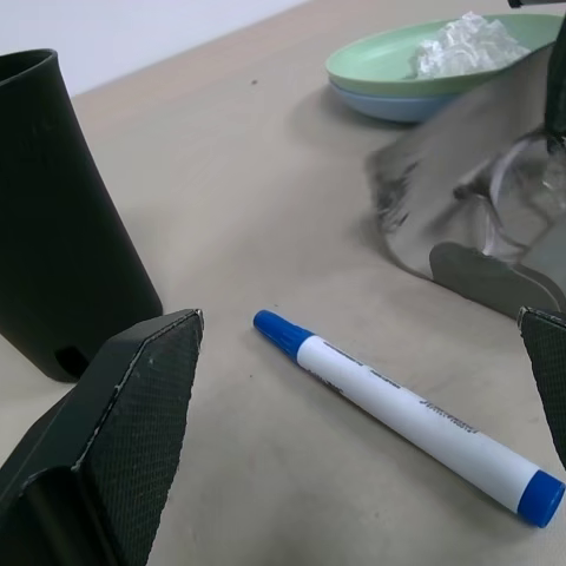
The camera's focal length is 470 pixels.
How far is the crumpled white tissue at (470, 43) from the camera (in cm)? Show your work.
True size ≈ 6.7 cm
Opposite edges: (412, 54), (512, 36)
Apparent size = √((512 − 412)² + (54 − 36)²) = 102 px
Distance = focal length × true size ÷ apparent size = 470 × 6.7 ÷ 102 = 30.9 cm
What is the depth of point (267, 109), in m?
0.382
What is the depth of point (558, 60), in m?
0.207
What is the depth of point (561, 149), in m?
0.216
